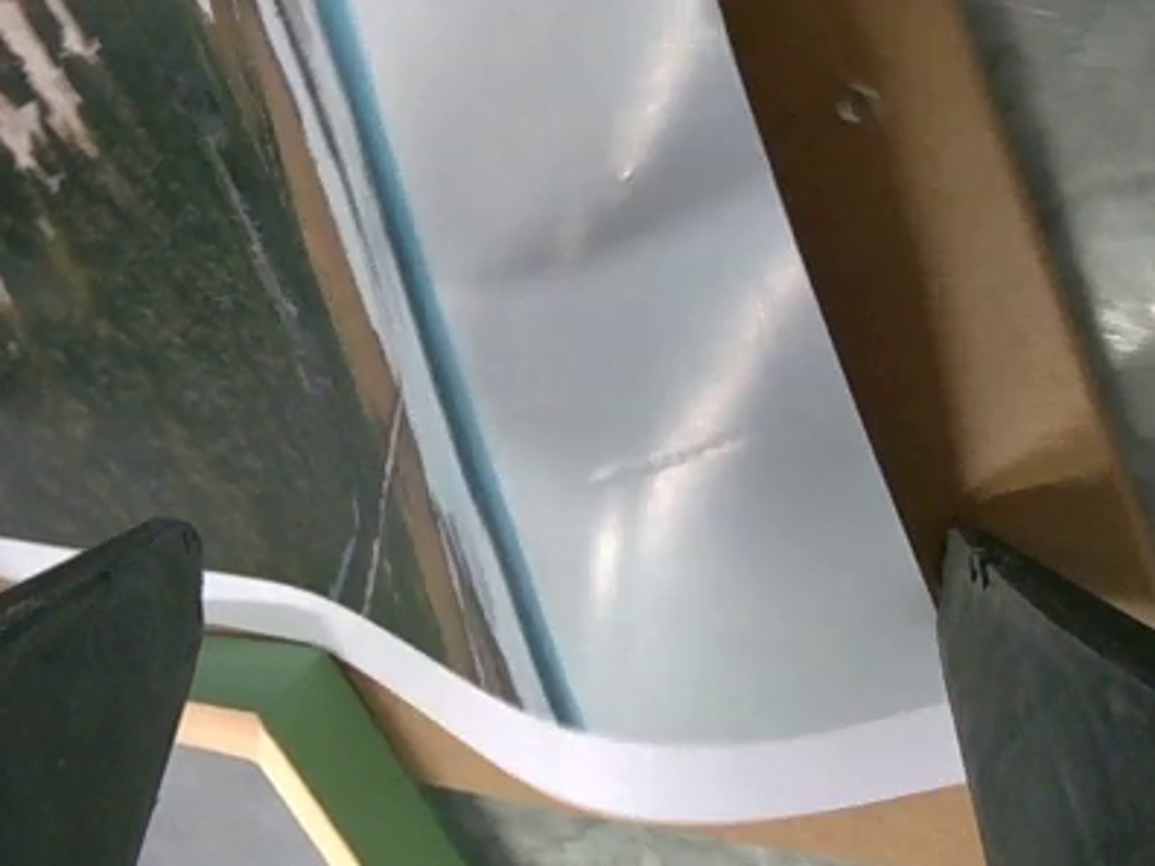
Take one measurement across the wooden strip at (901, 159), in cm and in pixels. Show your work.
True span ≈ 2.4 cm
Endpoints: (785, 201), (1000, 125)
Apparent span = √((1000 - 785)² + (201 - 125)²) = 228 px
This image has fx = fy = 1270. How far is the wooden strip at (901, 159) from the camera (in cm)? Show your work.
Distance = focal length · true span / apparent span = 1270 · 2.4 / 228 = 13.4 cm
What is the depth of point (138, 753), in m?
0.130
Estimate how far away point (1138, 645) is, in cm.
10.2
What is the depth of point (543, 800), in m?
0.252
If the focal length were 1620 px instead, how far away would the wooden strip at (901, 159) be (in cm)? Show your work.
Distance = focal length · true span / apparent span = 1620 · 2.4 / 228 = 17.1 cm
